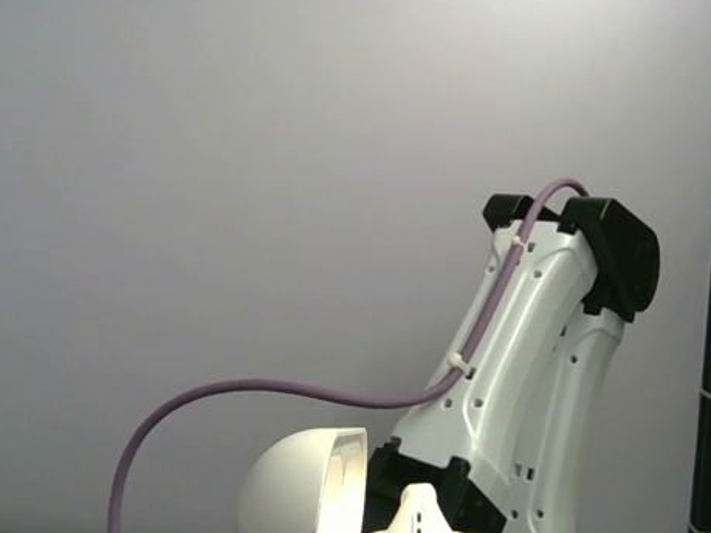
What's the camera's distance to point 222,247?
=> Around 79.6cm.
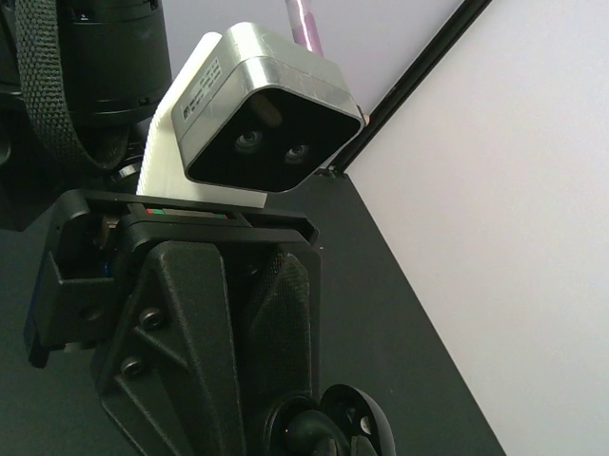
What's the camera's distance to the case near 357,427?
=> Around 12.0cm.
